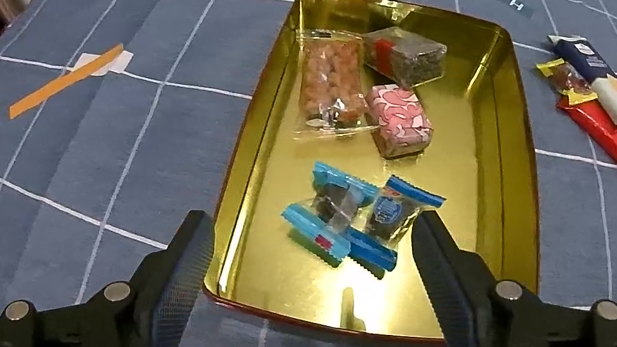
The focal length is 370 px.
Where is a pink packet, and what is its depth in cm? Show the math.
Pixel: (400, 119)
Opposite edges: (394, 84), (407, 156)
Size in the image = √((407 - 394)² + (156 - 84)²) = 73 px
True size ≈ 5.2 cm
Depth = focal length · true size / size in the image = 370 · 5.2 / 73 = 26.4 cm
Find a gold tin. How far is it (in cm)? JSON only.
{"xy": [515, 135], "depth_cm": 23.3}
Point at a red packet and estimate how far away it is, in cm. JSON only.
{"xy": [608, 128], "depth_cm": 25.7}
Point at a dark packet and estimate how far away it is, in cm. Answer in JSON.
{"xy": [412, 56], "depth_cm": 24.9}
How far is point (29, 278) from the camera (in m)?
0.19
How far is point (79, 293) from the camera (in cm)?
19.3
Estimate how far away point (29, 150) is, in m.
0.25
